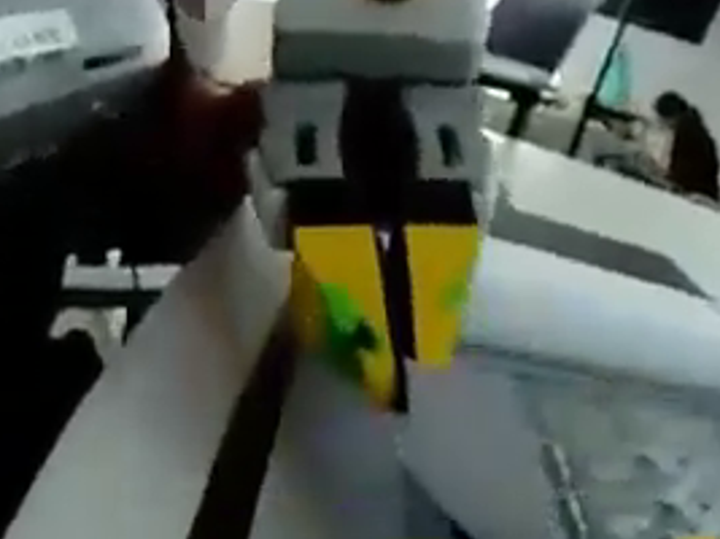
(1) Farther one, point x=648, y=76 or point x=632, y=516?
Solution: Point x=648, y=76.
(2) Please compare point x=610, y=346 and point x=448, y=319 and say which is nearer to the camera.
Solution: Point x=448, y=319.
(3) From the camera's point of view, is point x=597, y=367 more than 30 centimetres away? Reply YES or NO.
Solution: NO.
(4) Which would the camera see as farther away: point x=519, y=335 or point x=327, y=63?
Solution: Point x=519, y=335.
(5) need distance point x=648, y=76 to point x=519, y=335
Solution: Roughly 492.5 centimetres.
